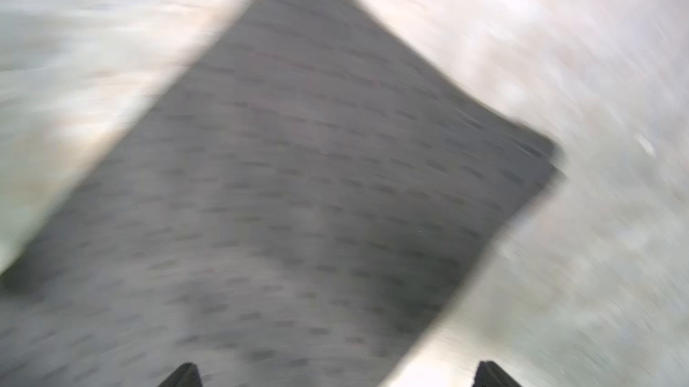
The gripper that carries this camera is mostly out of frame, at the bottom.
| gripper advance to level with the dotted cloth at <274, 233> (mm) | 125 |
| L/R offset from the gripper to the dotted cloth at <274, 233> (mm) | left 39 |
